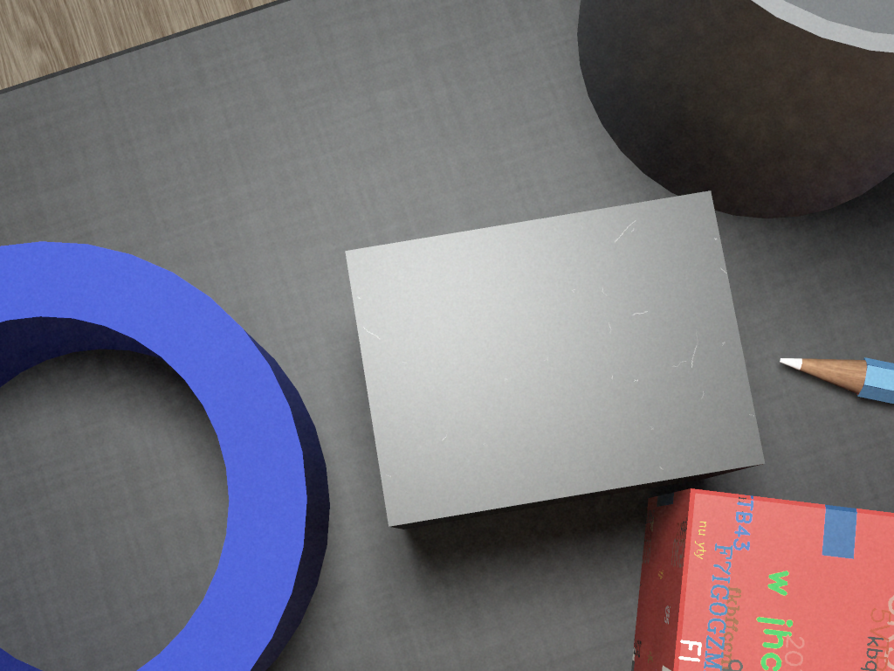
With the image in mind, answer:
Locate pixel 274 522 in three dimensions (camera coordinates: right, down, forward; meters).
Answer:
(-0.034, 0.037, 0.274)

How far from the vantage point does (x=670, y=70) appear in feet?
0.88

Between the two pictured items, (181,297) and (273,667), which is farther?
(273,667)

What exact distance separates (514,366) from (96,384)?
0.380ft

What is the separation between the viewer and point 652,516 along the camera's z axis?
31.0 centimetres

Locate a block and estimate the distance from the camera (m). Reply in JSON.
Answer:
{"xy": [553, 361], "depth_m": 0.261}

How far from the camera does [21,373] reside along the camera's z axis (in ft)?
1.07

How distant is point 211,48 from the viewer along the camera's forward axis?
0.34m

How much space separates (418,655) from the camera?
1.040 ft

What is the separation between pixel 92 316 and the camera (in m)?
0.28

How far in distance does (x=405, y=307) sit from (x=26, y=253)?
0.08 metres

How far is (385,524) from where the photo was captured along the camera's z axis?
32.1 cm

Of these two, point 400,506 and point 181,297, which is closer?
point 400,506

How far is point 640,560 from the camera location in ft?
1.05

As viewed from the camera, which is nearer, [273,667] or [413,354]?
[413,354]

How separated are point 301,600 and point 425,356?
0.229 ft

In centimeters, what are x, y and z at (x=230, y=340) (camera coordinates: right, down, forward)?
(-4.3, 0.1, 27.9)

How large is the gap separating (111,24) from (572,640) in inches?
41.97
